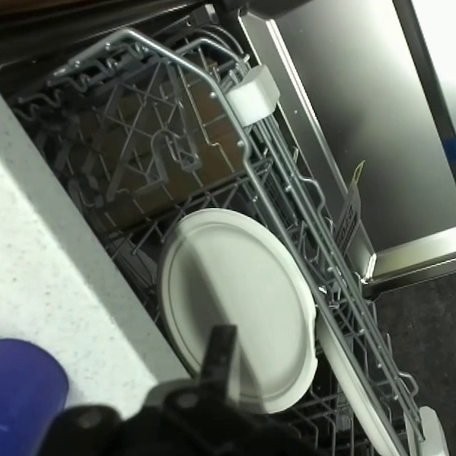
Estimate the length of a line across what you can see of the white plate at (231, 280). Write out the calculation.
Physical span ≈ 17.5 cm
Edge pixels: (193, 213), (284, 409)
Span in the image = √((284 − 193)² + (409 − 213)²) = 216 px
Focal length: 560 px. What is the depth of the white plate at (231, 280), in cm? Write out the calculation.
Depth = focal length × physical span / span in the image = 560 × 17.5 / 216 = 45.4 cm
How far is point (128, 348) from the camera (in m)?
0.28
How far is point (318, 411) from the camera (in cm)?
74.0
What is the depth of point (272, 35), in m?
0.84
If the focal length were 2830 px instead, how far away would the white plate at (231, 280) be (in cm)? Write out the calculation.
Depth = focal length × physical span / span in the image = 2830 × 17.5 / 216 = 229.3 cm
